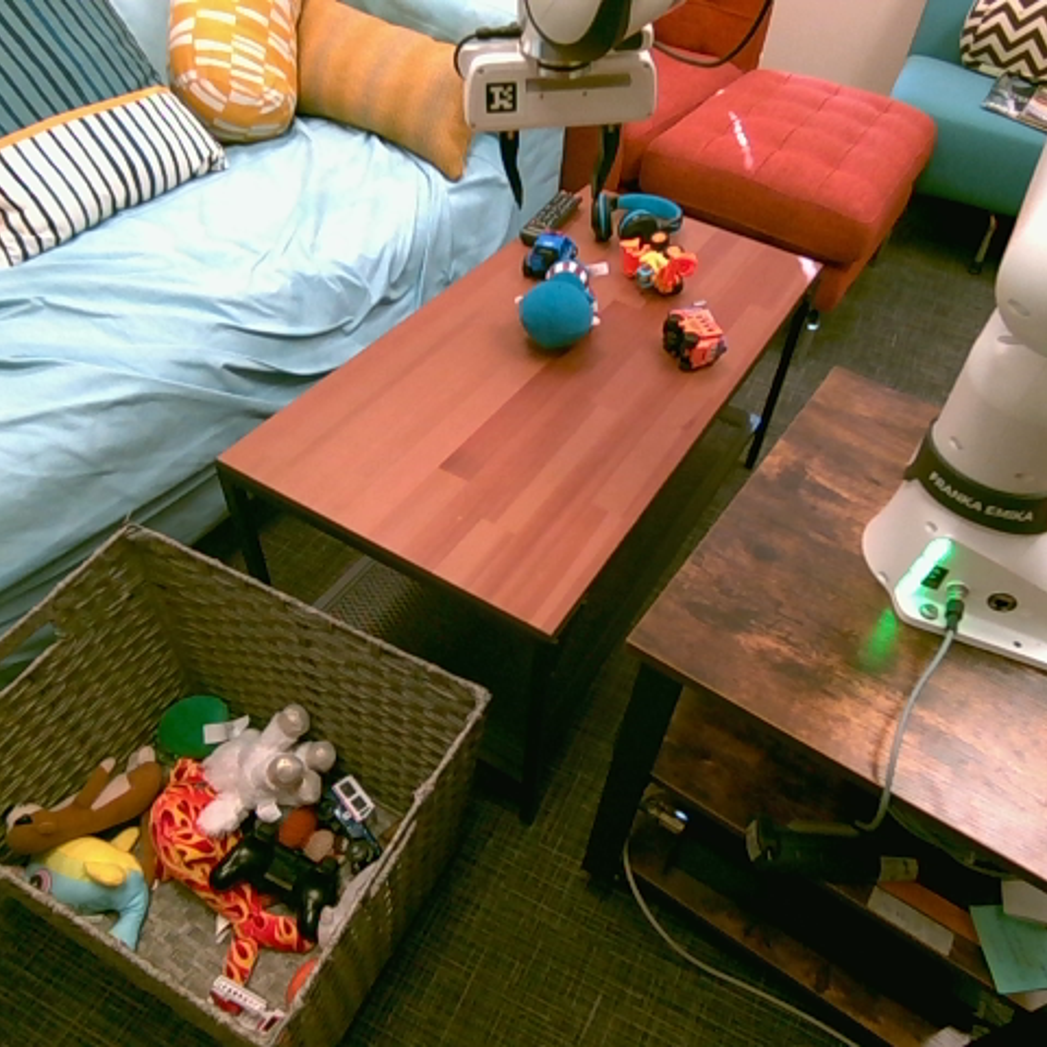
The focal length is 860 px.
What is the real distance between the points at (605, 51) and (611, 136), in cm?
23.2
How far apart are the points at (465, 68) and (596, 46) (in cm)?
20.8
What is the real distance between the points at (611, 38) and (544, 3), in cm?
5.9
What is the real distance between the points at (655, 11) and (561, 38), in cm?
9.0
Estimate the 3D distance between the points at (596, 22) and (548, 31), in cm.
4.3
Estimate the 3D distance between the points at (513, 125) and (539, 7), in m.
0.209
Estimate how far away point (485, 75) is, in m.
0.835
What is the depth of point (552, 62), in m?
0.815
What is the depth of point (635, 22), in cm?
69.4
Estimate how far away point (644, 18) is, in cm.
70.1
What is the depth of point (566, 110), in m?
0.879
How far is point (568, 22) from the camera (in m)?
0.671
